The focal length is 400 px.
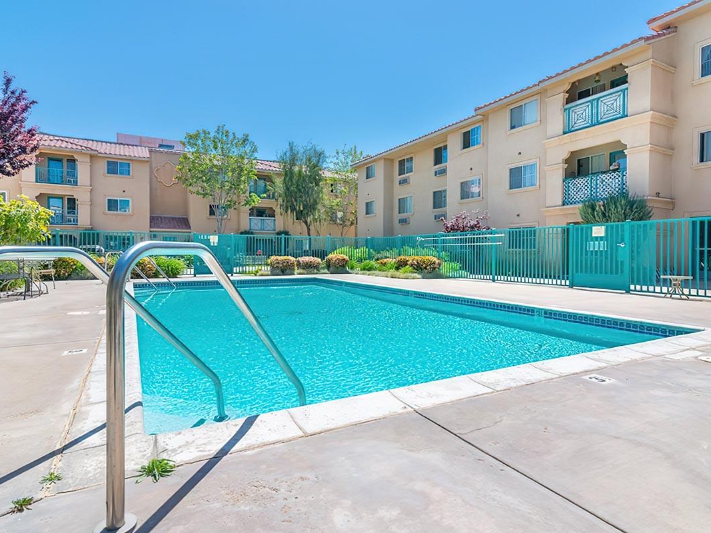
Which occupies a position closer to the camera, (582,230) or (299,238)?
(582,230)

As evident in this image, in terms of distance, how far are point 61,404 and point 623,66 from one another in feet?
70.1

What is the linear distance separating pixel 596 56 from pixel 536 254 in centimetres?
835

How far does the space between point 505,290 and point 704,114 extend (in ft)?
35.2

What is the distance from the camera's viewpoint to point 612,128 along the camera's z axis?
1588cm

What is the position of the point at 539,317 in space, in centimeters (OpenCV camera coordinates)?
(404, 111, 862)

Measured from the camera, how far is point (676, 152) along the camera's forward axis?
50.0ft

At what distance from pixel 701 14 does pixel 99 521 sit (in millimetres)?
21642

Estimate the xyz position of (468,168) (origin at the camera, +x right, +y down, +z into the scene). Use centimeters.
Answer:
(656, -568, 2280)

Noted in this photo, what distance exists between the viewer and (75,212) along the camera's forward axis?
1177 inches

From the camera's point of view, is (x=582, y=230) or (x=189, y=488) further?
(x=582, y=230)

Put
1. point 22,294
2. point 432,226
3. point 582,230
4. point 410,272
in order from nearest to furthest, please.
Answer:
point 22,294 → point 582,230 → point 410,272 → point 432,226

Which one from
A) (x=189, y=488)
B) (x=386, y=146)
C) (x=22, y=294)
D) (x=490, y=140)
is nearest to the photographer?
(x=189, y=488)

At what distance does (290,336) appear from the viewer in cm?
774

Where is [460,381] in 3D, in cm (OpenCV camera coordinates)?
(98, 108, 371)

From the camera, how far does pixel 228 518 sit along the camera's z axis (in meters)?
1.74

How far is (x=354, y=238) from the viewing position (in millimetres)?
25366

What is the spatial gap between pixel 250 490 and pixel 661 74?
19863 millimetres

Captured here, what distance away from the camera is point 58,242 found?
19.9 metres

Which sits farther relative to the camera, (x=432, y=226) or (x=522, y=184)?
(x=432, y=226)

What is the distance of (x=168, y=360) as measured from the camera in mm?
6104

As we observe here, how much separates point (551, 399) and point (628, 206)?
13846 mm

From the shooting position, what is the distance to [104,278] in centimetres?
238
